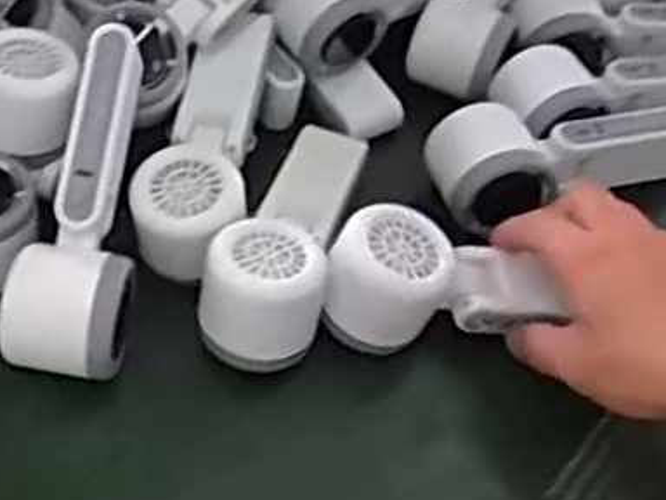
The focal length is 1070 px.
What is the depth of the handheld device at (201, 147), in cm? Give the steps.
Opposite edges: (270, 17), (144, 262)
True span ≈ 15.1 cm
Span in the image = √((270 - 144)² + (262 - 17)²) = 276 px
Distance = focal length × true span / span in the image = 1070 × 15.1 / 276 = 58.5 cm
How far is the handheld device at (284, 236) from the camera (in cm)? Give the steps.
Opposite edges: (309, 125), (240, 370)
True span ≈ 13.3 cm
Span in the image = √((309 - 240)² + (370 - 125)²) = 255 px
Distance = focal length × true span / span in the image = 1070 × 13.3 / 255 = 55.8 cm
